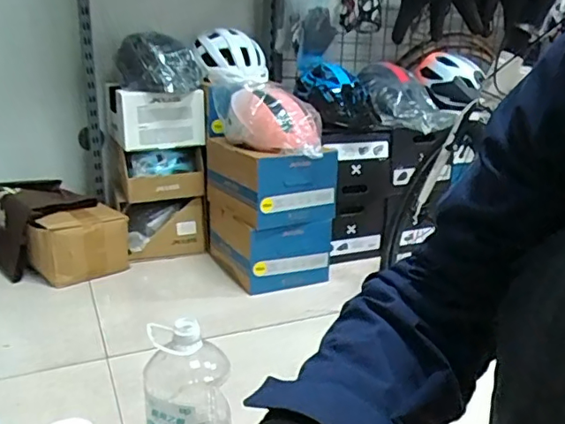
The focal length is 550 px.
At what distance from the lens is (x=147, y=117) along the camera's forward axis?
1437 millimetres

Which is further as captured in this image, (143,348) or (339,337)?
(143,348)

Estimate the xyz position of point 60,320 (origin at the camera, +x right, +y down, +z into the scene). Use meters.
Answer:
(-0.500, 0.243, 1.238)

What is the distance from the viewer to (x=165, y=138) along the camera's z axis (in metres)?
1.494

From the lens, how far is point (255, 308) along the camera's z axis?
1359 millimetres

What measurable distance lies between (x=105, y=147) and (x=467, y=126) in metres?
0.980

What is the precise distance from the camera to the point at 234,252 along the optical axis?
1461mm

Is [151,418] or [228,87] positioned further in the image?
[228,87]

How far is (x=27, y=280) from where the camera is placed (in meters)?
1.401

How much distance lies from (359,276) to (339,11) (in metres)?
0.745

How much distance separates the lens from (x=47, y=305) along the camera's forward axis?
1312mm

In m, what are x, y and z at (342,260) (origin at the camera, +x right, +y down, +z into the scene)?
(0.169, 0.137, 1.563)

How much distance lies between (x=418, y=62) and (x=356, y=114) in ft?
1.396

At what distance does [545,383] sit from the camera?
12.08 inches

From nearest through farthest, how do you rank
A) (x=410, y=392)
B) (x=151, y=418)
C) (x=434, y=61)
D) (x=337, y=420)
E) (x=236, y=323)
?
(x=337, y=420), (x=410, y=392), (x=151, y=418), (x=236, y=323), (x=434, y=61)

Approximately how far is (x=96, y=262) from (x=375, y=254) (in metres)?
0.775

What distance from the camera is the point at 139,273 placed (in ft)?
4.943

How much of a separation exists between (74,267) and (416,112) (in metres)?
0.994

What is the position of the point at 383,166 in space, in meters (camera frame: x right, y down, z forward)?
(0.278, -0.125, 1.513)

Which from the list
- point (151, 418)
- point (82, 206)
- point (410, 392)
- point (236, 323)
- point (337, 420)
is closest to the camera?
point (337, 420)

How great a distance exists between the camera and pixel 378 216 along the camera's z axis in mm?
1569

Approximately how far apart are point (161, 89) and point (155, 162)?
20.5 centimetres

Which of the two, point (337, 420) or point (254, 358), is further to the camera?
point (254, 358)
